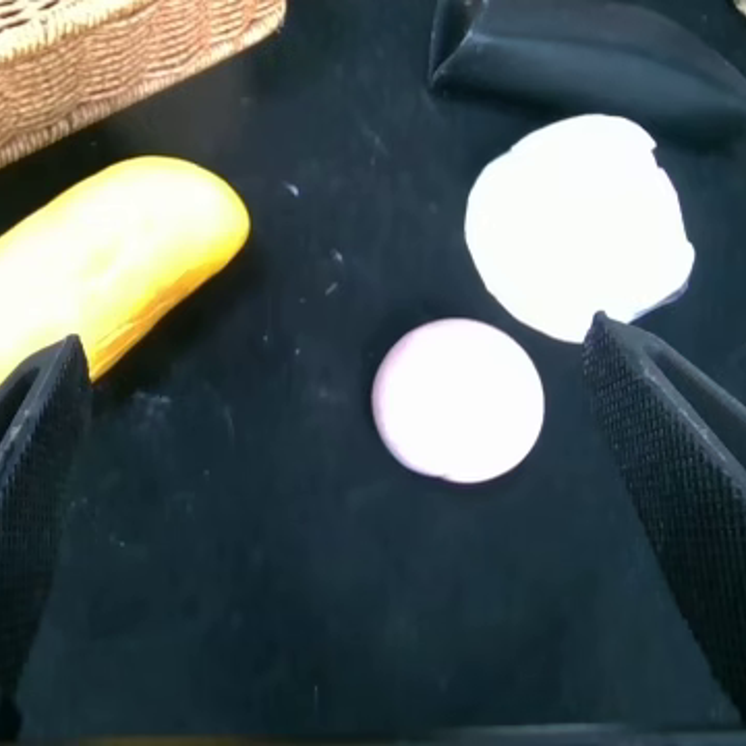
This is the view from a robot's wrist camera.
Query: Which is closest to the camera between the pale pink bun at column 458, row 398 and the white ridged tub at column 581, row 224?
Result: The pale pink bun.
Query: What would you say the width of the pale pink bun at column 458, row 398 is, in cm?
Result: ~7.0 cm.
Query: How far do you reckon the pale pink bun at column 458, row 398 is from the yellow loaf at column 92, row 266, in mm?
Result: ~146 mm.
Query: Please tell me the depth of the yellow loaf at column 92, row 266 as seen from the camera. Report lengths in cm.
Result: ~22.5 cm.
